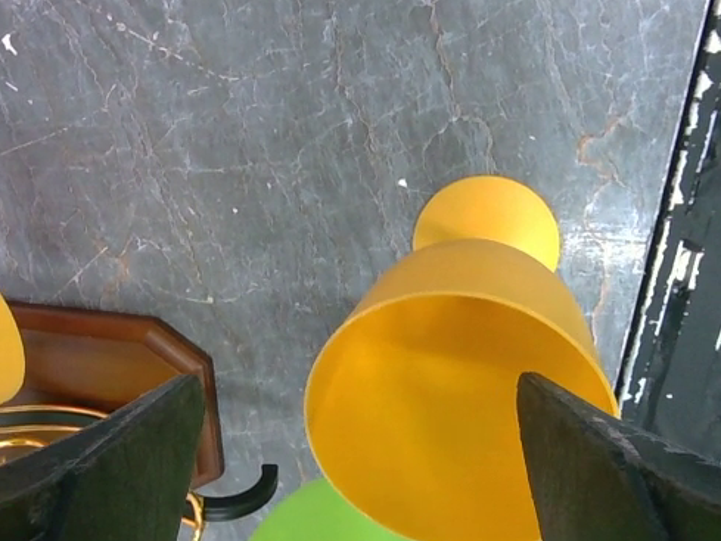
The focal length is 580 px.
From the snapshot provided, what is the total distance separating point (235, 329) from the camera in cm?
35.4

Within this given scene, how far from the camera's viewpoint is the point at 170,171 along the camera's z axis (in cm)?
32.9

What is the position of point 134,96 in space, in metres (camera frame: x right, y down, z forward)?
(-0.123, -0.094, 0.318)

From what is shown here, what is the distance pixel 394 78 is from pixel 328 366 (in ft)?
0.553

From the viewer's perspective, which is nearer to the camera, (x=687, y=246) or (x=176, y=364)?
(x=687, y=246)

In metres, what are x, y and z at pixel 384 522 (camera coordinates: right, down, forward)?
(0.007, 0.074, 0.166)

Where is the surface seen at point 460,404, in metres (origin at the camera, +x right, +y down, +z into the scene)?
(0.038, 0.051, 0.214)

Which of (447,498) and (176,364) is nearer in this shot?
(447,498)

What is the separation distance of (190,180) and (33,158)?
104 millimetres

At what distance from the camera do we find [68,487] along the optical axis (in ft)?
0.258

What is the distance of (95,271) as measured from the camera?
1.198 ft

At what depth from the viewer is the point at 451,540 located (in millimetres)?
164

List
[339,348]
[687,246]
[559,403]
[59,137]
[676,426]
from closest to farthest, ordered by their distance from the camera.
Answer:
1. [559,403]
2. [339,348]
3. [687,246]
4. [676,426]
5. [59,137]

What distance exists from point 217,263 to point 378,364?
0.165 metres

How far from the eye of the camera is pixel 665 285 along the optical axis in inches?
11.18

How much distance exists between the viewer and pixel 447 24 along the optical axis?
26.9 centimetres

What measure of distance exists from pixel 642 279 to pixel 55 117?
0.333 metres

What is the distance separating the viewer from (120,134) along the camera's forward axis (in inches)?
12.92

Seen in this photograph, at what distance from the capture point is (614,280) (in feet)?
0.952

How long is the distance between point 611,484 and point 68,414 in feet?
1.266

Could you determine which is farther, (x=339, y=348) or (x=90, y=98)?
(x=90, y=98)

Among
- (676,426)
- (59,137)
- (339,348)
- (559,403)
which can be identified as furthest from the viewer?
(59,137)

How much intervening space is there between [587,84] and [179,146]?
8.35 inches
